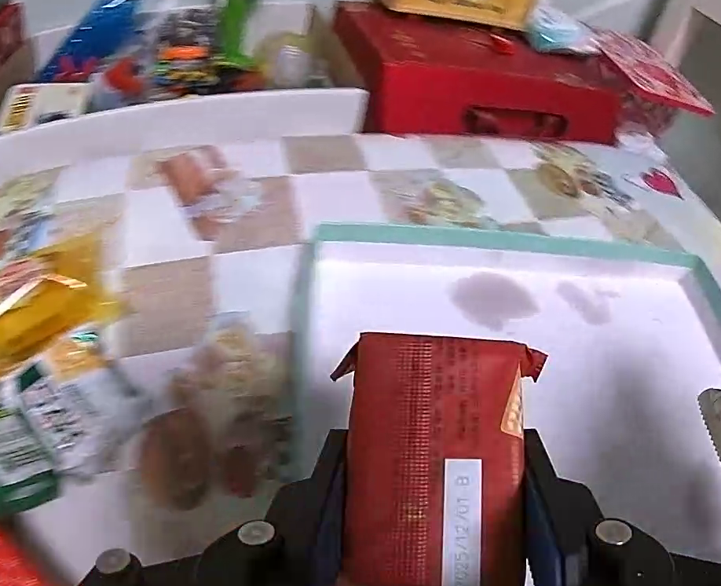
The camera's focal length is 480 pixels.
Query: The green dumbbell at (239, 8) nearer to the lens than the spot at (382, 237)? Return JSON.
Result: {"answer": false}
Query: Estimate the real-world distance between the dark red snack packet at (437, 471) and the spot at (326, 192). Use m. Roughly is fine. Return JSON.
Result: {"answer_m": 0.28}
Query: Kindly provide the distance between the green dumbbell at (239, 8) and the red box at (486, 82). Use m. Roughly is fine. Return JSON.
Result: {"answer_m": 0.33}
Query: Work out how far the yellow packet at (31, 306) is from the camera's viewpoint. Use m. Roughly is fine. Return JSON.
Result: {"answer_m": 0.22}
